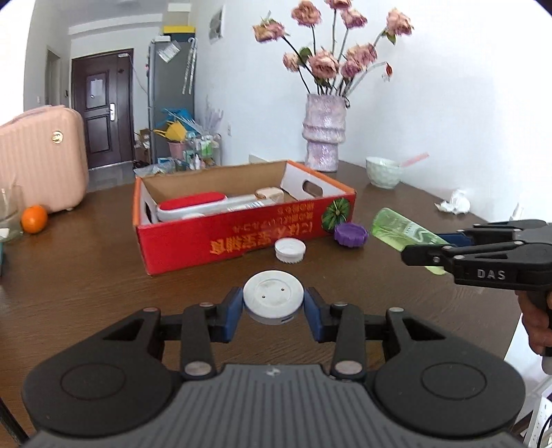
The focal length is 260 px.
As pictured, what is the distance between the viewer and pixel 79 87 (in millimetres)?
2965

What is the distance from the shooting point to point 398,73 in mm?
653

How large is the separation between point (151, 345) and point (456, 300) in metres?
0.352

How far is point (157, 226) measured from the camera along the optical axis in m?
0.271

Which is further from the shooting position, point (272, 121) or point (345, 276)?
point (272, 121)

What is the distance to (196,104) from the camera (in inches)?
105.47

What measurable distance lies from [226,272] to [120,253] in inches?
6.77

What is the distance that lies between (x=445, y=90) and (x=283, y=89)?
0.922 meters

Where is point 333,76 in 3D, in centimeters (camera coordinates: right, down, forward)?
(14.0, -36.8, 52.7)

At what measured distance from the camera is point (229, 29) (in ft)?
5.270

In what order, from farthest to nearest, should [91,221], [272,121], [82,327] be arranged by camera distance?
[272,121] → [91,221] → [82,327]

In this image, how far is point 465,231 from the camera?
204 millimetres

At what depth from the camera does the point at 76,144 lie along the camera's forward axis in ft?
1.362

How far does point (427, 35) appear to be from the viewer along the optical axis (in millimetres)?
502

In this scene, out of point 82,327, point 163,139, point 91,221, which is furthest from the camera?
point 163,139

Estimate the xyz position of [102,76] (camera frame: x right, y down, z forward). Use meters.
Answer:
(-2.970, -2.669, 3.119)

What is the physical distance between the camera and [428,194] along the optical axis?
2.197 ft

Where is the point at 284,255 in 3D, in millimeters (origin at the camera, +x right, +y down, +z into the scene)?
(13, 33, 336)

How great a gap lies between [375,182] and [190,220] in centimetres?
55.5

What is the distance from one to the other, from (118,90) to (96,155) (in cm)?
122.3

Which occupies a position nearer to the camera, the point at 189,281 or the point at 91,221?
the point at 189,281
